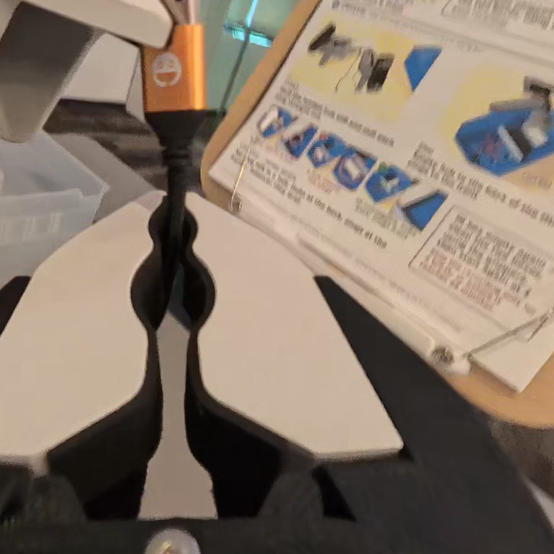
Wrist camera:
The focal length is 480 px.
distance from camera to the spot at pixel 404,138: 38 cm
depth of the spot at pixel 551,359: 34 cm
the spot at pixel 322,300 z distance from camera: 9 cm
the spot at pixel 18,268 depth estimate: 41 cm
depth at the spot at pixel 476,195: 36 cm
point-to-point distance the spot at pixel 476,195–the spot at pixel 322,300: 30 cm
